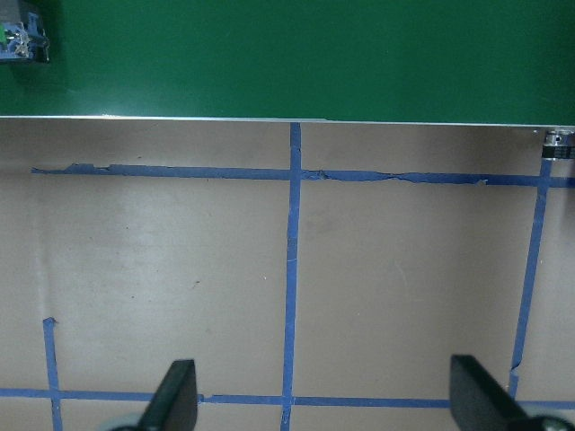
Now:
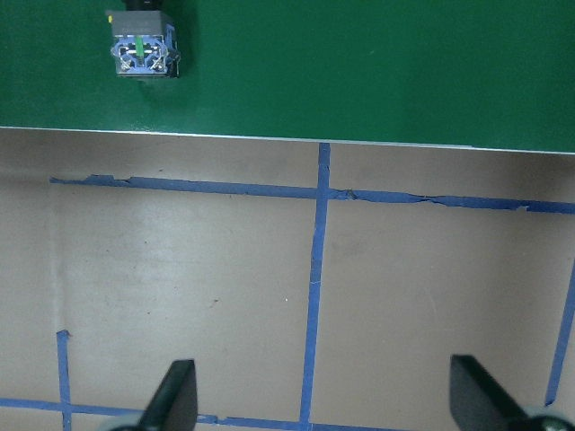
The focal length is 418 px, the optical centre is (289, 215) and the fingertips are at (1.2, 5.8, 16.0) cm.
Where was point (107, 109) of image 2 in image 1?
[84, 96]
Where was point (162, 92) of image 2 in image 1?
[135, 76]
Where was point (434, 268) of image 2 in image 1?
[403, 241]
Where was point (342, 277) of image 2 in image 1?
[317, 254]
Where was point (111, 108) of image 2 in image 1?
[88, 94]
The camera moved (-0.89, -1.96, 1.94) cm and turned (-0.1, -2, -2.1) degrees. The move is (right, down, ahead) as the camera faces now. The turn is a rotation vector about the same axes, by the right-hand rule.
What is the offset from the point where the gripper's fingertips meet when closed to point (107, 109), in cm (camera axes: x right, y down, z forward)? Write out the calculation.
Match in image 1: (84, 96)
Lens distortion: small
With the camera's turn undone = (84, 96) rotated by (0.1, 2, 2.1) degrees = (106, 90)
Shift in y = 90 - 109 = -19 px
Pixels from centre = 90 - 215 = -125 px
Depth = (focal length * move down - pixels from centre * move ahead) / shift = (418 * (-1.96) - (-125) * 1.94) / (-19) = (-819.28 - (-242.5)) / (-19) = -576.78 / (-19) = 30.4 cm
Right of the camera = (x - centre x) * depth / focal length = (107 - 289) * 30.4 / 418 = -13.2 cm
Down from the camera = (y - centre y) * depth / focal length = (109 - 215) * 30.4 / 418 = -7.7 cm
Offset = (right, down, depth) - fingertips = (-13.2, -7.7, 30.4) - (1.2, 5.8, 16.0) = (-14.4, -13.5, 14.4) cm
If I closed now, would that point be between the fingertips? no
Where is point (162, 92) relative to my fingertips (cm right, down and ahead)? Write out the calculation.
Match in image 1: (135, 76)
Lens distortion: small, but the parallax is too slight for a reliable depth
Estimated depth ~ 29.7 cm
Right of the camera = (x - centre x) * depth / focal length = (162 - 289) * 29.7 / 418 = -9.0 cm
Down from the camera = (y - centre y) * depth / focal length = (92 - 215) * 29.7 / 418 = -8.7 cm
Offset = (right, down, depth) - fingertips = (-9.0, -8.7, 29.7) - (1.2, 5.8, 16.0) = (-10.2, -14.5, 13.7) cm
If I closed now, would that point be between the fingertips? no
